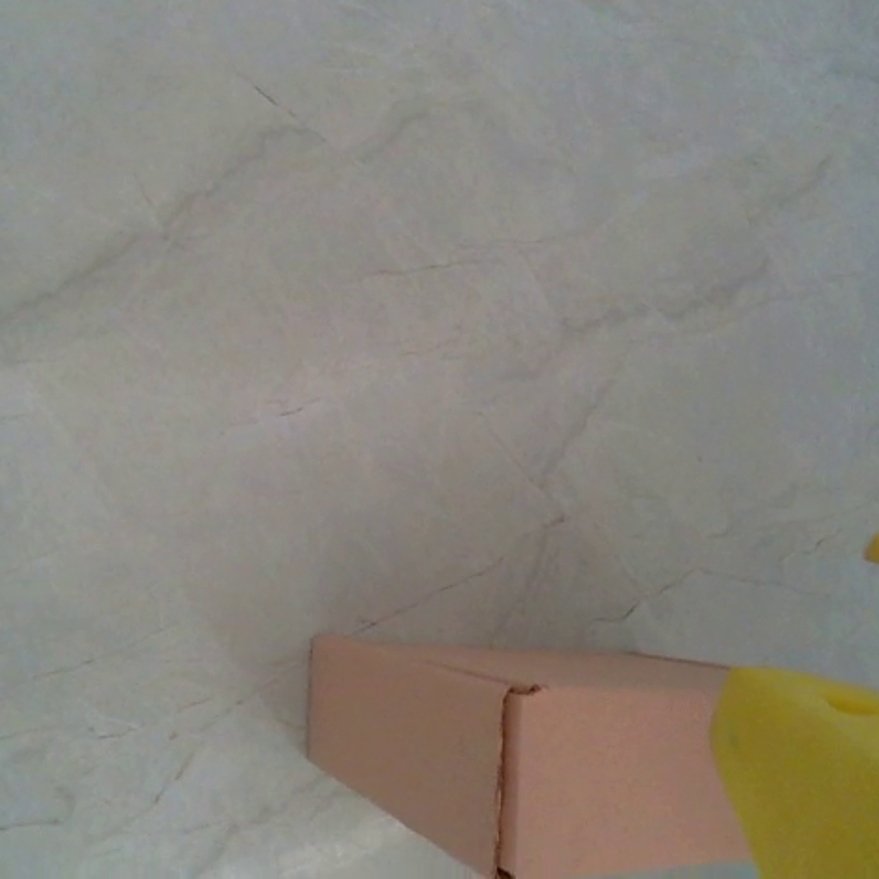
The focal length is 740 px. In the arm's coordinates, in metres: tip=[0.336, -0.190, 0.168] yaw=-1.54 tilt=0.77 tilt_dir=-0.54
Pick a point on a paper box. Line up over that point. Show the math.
Paper box: at (541, 765)
Going straight down, the gripper lands at: (111, 620)
Offset right in the image ≈ 0.073 m
Offset up in the image ≈ -0.027 m
Image right, in the arm's axes = (cos(yaw), sin(yaw)) = (cos(-1.54), sin(-1.54)) = (0.031, -1.000)
Image up, in the arm's axes = (-sin(yaw), cos(yaw)) = (1.000, 0.031)
Move = offset right × image right + offset up × image up = 0.073 × (0.031, -1.000) + (-0.027) × (1.000, 0.031) = (-0.025, -0.074) m
New position = tip + move = (0.336, -0.190) + (-0.025, -0.074) = (0.311, -0.264) m
Length of the move = √((-0.025)² + (-0.074)²) = 0.078 m
Lined up before the move (within 0.02 m)? 0.078 ≥ 0.02, so no
